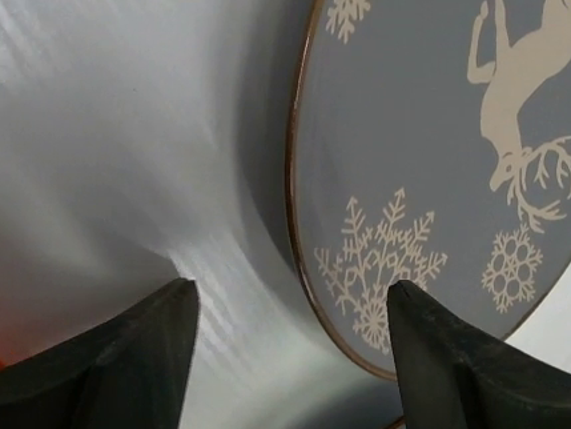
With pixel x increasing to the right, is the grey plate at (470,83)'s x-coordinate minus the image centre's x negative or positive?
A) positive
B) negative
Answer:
A)
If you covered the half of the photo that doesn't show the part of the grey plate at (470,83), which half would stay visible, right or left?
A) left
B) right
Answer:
B)
